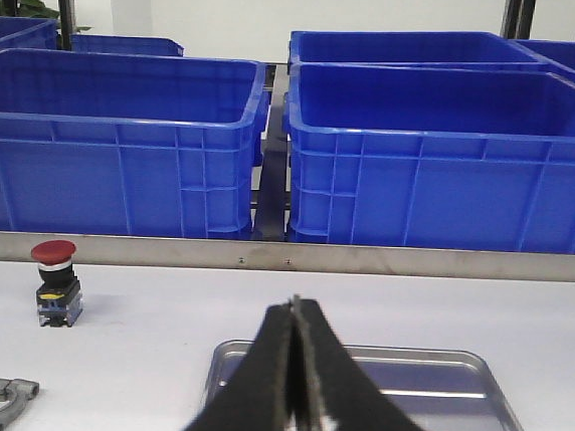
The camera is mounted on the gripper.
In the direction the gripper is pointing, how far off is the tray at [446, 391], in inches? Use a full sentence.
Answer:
Only counting the approach direction, the tray at [446, 391] is forward of the fingertip plane by 8.9 in.
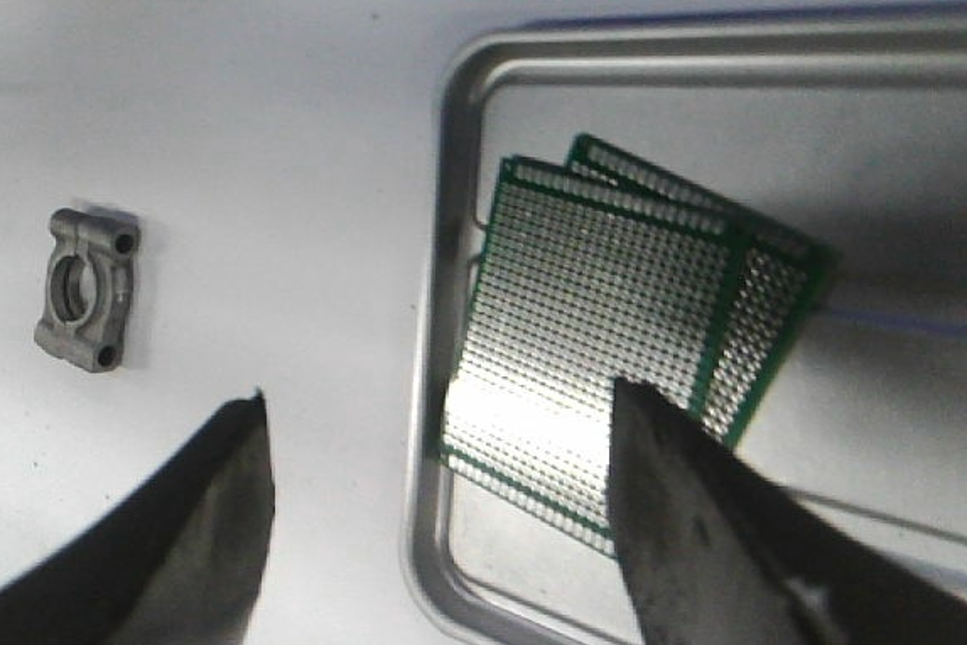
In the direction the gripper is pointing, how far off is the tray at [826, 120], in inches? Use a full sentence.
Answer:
Only counting the approach direction, the tray at [826, 120] is forward of the fingertip plane by 2.5 in.
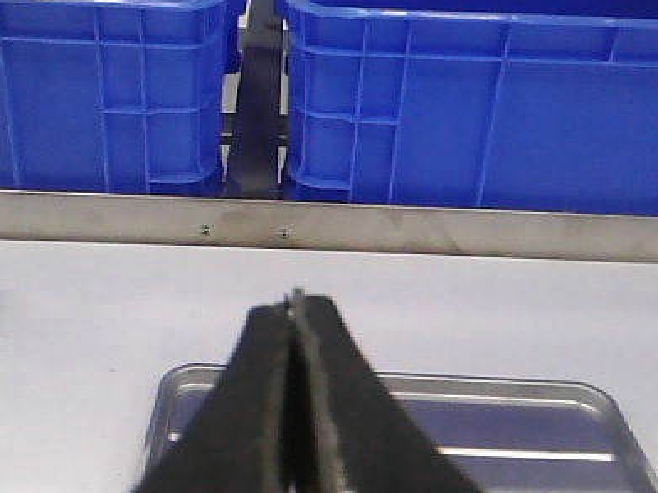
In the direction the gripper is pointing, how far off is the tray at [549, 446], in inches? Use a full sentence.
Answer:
Only counting the approach direction, the tray at [549, 446] is forward of the fingertip plane by 9.0 in.
